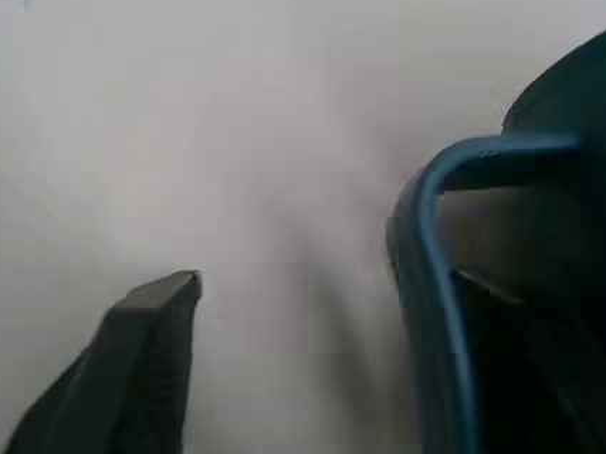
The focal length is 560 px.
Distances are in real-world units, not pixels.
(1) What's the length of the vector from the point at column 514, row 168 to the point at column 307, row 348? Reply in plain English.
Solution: The distance from the point at column 514, row 168 to the point at column 307, row 348 is 0.053 m.
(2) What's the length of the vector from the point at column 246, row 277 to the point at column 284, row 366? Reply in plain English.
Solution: The distance from the point at column 246, row 277 to the point at column 284, row 366 is 0.020 m.
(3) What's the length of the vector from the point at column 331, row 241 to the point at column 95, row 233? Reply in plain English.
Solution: The distance from the point at column 331, row 241 to the point at column 95, row 233 is 0.049 m.
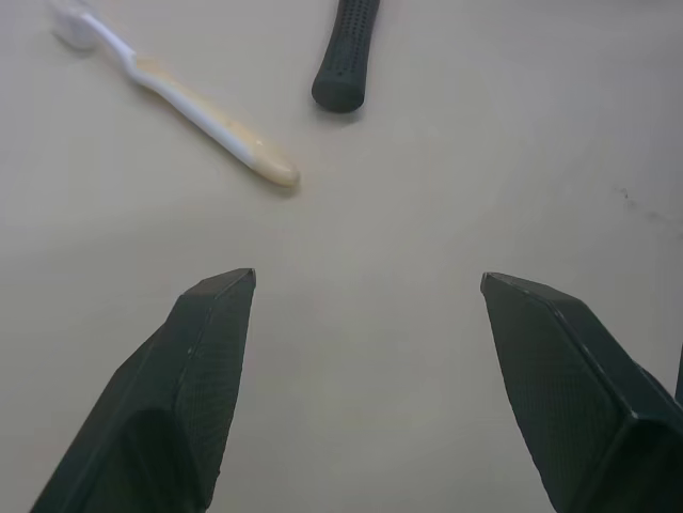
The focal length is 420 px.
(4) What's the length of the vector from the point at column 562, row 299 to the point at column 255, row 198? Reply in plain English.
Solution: The distance from the point at column 562, row 299 to the point at column 255, row 198 is 0.143 m.
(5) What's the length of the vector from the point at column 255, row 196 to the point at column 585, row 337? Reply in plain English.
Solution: The distance from the point at column 255, row 196 to the point at column 585, row 337 is 0.151 m.
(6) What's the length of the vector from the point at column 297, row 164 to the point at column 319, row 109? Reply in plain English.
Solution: The distance from the point at column 297, row 164 to the point at column 319, row 109 is 0.038 m.
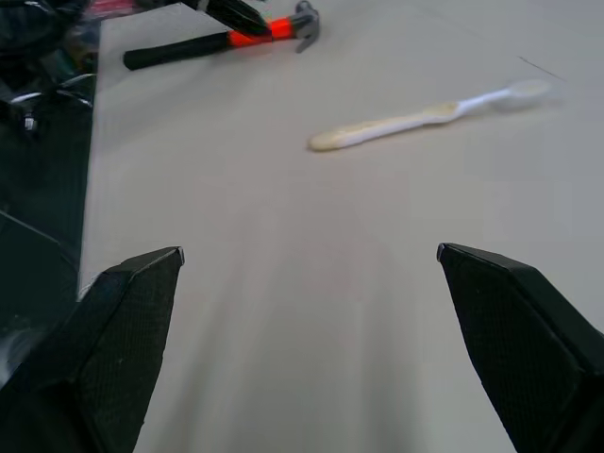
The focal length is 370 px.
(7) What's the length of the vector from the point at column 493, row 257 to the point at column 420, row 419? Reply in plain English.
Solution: The distance from the point at column 493, row 257 to the point at column 420, row 419 is 0.098 m.
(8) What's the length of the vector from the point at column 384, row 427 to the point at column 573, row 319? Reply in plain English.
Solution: The distance from the point at column 384, row 427 to the point at column 573, row 319 is 0.113 m.
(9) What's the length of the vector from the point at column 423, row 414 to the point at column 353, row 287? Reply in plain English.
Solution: The distance from the point at column 423, row 414 to the point at column 353, row 287 is 0.069 m.
